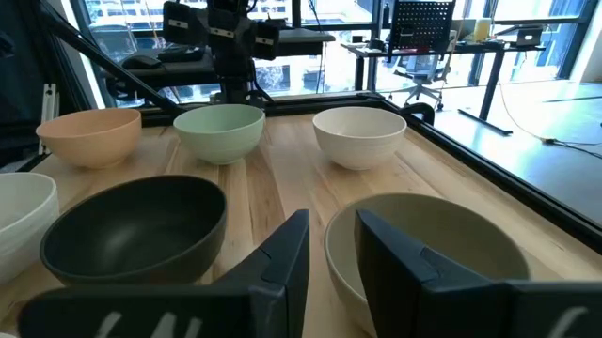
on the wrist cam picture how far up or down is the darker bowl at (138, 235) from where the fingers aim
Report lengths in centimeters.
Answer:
Down 13 cm
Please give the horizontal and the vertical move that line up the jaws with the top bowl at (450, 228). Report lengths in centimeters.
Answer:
Right 12 cm, down 10 cm
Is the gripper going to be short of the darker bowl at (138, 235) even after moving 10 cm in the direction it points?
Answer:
Yes
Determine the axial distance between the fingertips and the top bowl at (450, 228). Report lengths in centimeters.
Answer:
~15 cm
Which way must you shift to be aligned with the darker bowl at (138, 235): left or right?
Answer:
Left
